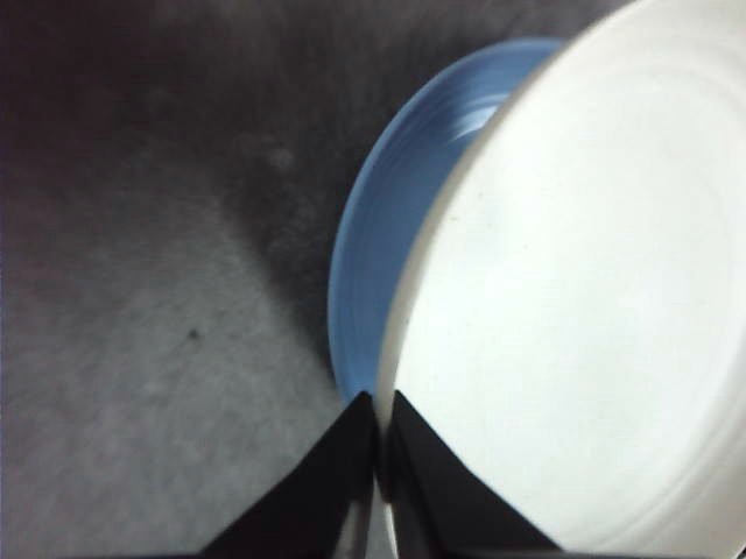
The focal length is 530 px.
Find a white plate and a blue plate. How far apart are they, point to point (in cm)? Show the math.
White plate: at (565, 331), depth ≈ 17.7 cm
Blue plate: at (413, 157), depth ≈ 21.0 cm
Offset in the image plane ≈ 8.2 cm
Depth offset = 21.0 − 17.7 = 3.3 cm
Total distance = √(offset in the image plane² + depth offset²) = √(8.2² + 3.3²) = 8.8 cm
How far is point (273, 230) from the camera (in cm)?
19.1
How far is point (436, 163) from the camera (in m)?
0.218
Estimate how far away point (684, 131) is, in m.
0.174
